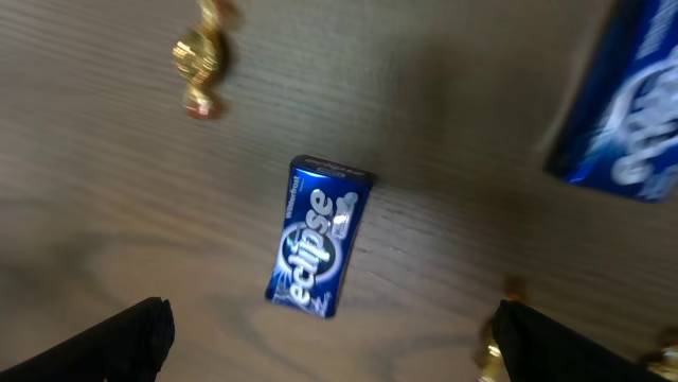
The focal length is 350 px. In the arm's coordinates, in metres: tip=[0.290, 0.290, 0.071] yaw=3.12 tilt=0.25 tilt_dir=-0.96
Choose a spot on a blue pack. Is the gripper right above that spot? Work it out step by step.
Blue pack: at (319, 252)
Spot straight below the gripper: (362, 216)
Gap right in the picture: about -0.020 m
Gap up in the picture: about -0.018 m
Picture right, in the arm's axes = (cos(yaw), sin(yaw)) = (cos(3.12), sin(3.12)) = (-1.000, 0.022)
Picture up, in the arm's axes = (-sin(yaw), cos(yaw)) = (-0.022, -1.000)
Move = gap right * picture right + gap up * picture up = -0.020 * (-1.000, 0.022) + (-0.018) * (-0.022, -1.000) = (0.020, 0.018) m
Goal = tip + move = (0.290, 0.290) + (0.020, 0.018) = (0.310, 0.308) m
Length of the move = sqrt(0.020^2 + 0.018^2) = 0.027 m
Lined up (within 0.02 m)? 0.027 >= 0.02, so no
